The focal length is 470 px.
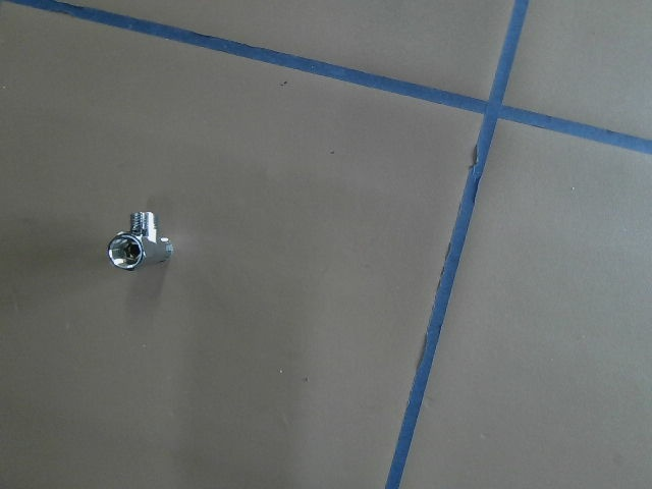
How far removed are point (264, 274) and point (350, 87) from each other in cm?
16.0

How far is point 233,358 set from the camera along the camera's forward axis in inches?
14.61

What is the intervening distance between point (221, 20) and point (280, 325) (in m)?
0.241

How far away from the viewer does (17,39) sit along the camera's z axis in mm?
373

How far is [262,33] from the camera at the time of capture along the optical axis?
36.4 centimetres

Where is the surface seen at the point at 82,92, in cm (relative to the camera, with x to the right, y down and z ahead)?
(-19.4, -11.9, 37.2)

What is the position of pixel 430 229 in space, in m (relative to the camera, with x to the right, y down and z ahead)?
(0.079, -0.010, 0.362)

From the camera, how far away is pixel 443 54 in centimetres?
35.8

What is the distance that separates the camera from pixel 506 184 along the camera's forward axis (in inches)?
14.12

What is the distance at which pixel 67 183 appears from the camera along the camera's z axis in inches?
14.72

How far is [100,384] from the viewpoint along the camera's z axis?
376 mm

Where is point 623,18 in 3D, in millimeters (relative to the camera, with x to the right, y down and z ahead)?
(223, -168, 351)

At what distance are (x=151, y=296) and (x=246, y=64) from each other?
197 mm

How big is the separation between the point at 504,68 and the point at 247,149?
206 millimetres

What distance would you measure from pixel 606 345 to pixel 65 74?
0.470 meters

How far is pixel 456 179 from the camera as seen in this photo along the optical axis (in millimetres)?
360

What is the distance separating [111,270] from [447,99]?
0.965ft

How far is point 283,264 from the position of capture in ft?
1.206
